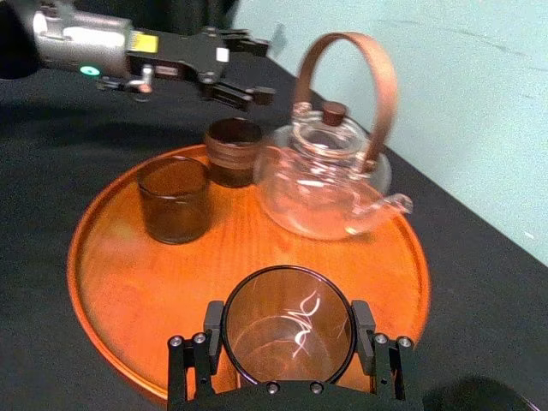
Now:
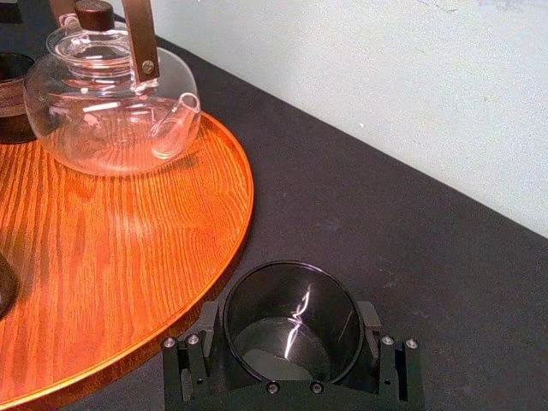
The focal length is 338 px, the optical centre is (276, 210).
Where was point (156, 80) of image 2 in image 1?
[370, 174]
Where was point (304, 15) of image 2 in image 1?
[493, 125]
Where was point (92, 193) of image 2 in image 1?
[290, 247]
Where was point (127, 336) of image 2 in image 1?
hidden
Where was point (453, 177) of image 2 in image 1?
out of view
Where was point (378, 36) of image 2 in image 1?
out of view
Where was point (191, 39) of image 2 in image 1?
[364, 116]
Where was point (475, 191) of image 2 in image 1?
out of view
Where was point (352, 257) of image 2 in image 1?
[519, 377]
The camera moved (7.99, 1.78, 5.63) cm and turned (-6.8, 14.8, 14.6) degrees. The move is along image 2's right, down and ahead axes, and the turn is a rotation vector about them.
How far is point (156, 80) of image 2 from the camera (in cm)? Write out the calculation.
In image 1: (370, 174)
Lens distortion: small
Without the rotation = (370, 174) rotated by (6.8, -14.8, -14.6) degrees = (265, 123)
Shift in x = 265 - 156 = 109 px
Pixels from centre = 265 - 276 = -11 px
Depth = (focal length × move right - pixels from centre × move ahead) / shift = (338 × 7.99 - (-11) × 5.63) / 109 = (2700.62 - (-61.93)) / 109 = 2762.55 / 109 = 25.3 cm
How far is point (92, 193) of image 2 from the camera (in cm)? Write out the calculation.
In image 1: (290, 247)
Lens distortion: small
Without the rotation = (290, 247) rotated by (6.8, -14.8, -14.6) degrees = (207, 214)
Shift in x = 207 - 92 = 115 px
Pixels from centre = 207 - 276 = -69 px
Depth = (focal length × move right - pixels from centre × move ahead) / shift = (338 × 7.99 - (-69) × 5.63) / 115 = (2700.62 - (-388.47)) / 115 = 3089.09 / 115 = 26.9 cm
